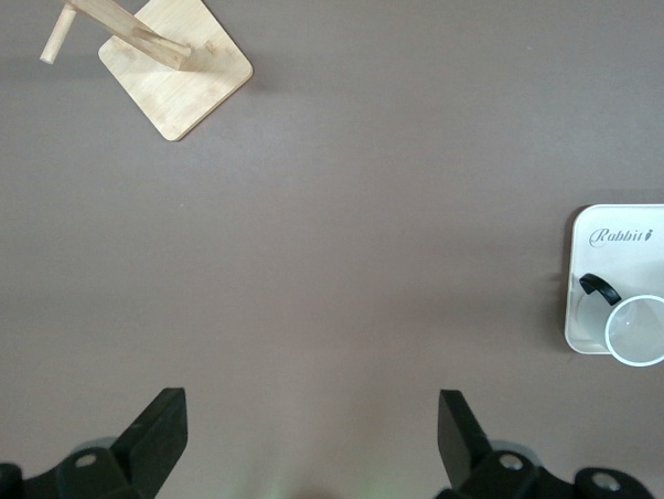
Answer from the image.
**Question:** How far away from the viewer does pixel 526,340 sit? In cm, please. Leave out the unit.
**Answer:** 63

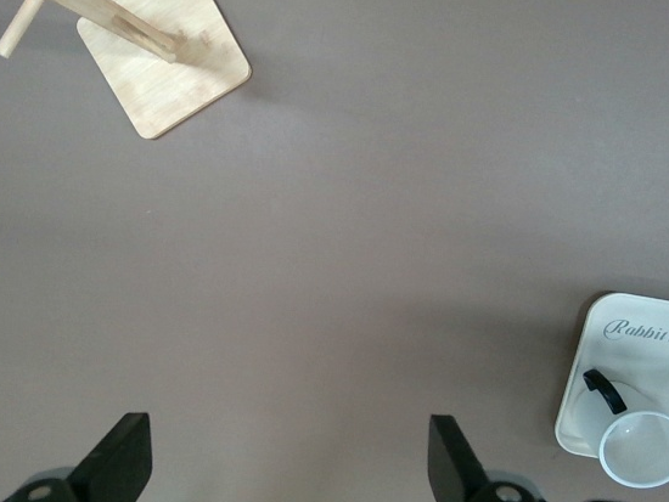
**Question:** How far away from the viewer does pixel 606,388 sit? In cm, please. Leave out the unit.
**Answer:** 54

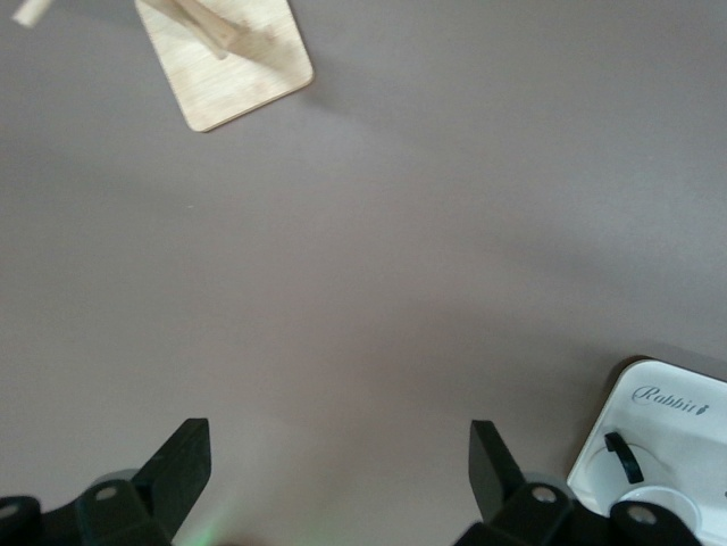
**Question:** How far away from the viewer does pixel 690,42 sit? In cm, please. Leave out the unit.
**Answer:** 44

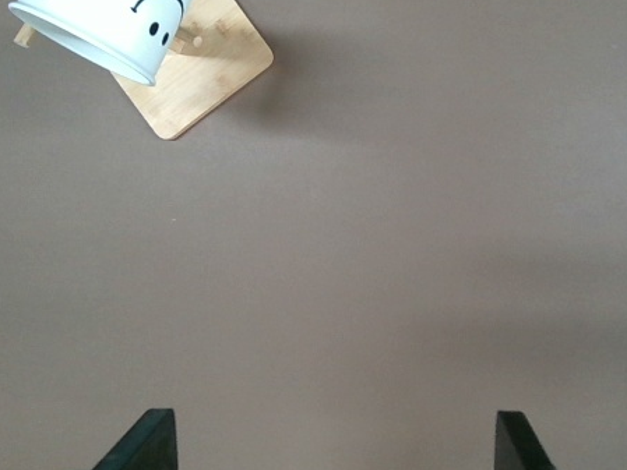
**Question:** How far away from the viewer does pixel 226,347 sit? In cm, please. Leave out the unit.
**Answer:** 65

